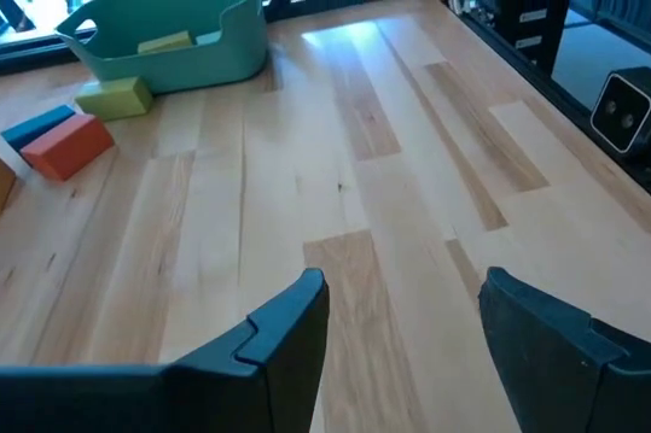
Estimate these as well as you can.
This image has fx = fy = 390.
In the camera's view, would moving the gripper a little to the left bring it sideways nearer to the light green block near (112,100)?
Yes
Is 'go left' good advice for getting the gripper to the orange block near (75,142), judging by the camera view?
Yes
